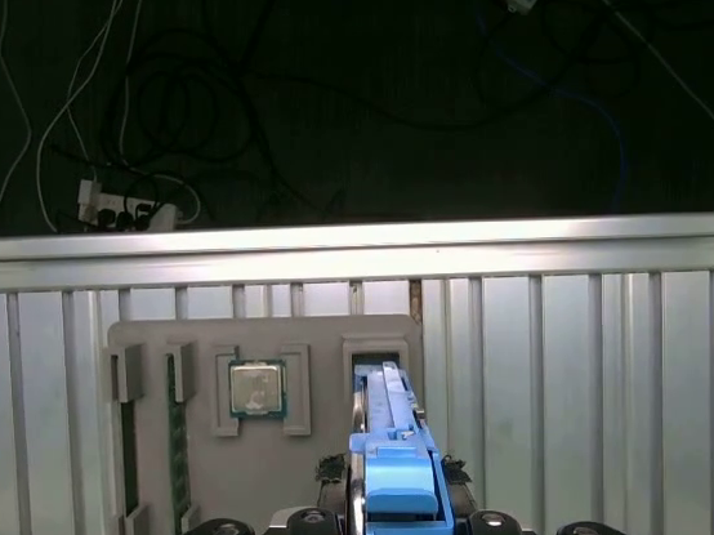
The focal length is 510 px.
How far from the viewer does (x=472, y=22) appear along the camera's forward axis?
1.163 m

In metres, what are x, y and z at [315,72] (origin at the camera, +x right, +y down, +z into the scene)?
(-0.095, -0.440, 1.171)

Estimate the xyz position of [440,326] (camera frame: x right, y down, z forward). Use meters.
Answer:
(0.056, 0.040, 0.341)

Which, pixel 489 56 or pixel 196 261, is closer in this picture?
pixel 196 261

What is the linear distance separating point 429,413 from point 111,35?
4.041 feet

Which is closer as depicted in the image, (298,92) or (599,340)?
(599,340)

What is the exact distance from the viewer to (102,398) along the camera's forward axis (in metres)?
0.344

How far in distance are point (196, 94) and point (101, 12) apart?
30.0cm

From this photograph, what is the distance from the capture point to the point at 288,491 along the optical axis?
33.3 centimetres

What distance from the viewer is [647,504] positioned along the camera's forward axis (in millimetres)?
336

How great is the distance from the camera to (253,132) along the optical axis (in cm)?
117.6

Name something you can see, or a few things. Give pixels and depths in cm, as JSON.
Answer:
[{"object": "disk", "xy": [397, 469], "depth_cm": 12.3}, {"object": "CPU", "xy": [255, 389], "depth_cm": 32.3}]

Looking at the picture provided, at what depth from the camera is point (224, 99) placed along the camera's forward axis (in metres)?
1.179

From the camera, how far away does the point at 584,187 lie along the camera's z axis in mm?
1165

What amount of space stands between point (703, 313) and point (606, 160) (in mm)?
931

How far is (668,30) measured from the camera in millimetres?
1155

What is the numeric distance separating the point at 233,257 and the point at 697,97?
123.4cm
